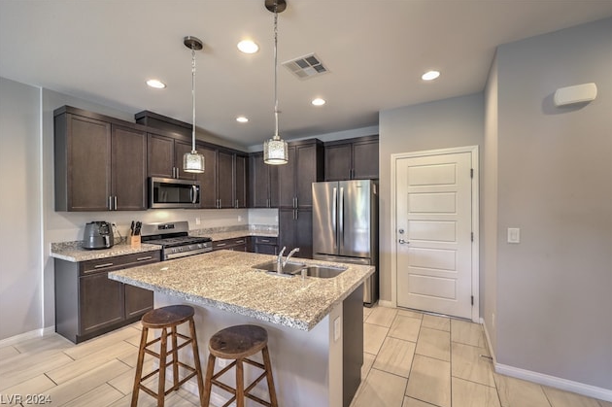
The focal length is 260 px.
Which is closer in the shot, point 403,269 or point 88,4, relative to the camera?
point 88,4

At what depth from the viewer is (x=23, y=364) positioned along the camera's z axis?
231 centimetres

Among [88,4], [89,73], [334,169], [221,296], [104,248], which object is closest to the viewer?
[221,296]

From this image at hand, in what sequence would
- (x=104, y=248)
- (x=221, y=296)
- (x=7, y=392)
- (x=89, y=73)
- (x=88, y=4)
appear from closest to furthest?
(x=221, y=296)
(x=88, y=4)
(x=7, y=392)
(x=89, y=73)
(x=104, y=248)

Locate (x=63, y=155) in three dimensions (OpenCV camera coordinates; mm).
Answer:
(-2554, -502, 2772)

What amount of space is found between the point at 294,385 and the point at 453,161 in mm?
2890

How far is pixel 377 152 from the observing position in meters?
3.97

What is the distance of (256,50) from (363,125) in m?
2.51

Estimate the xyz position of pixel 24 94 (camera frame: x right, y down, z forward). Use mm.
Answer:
(-2884, -1117, 2700)

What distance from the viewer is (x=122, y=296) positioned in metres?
2.93

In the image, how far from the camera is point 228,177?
468 centimetres

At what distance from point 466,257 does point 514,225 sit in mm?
1096

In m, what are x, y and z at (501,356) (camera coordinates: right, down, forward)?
(1.61, 1.25, 2.14)

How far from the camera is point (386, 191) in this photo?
353 cm

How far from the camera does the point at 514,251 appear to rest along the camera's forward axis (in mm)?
2090

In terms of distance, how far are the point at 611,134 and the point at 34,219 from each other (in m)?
5.10

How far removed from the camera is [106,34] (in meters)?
1.92

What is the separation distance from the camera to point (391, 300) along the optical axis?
351 cm

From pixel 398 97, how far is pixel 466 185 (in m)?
1.30

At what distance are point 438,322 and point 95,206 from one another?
13.7ft

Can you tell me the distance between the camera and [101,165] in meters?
3.00

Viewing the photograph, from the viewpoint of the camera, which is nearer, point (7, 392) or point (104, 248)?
point (7, 392)

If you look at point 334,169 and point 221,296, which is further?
point 334,169
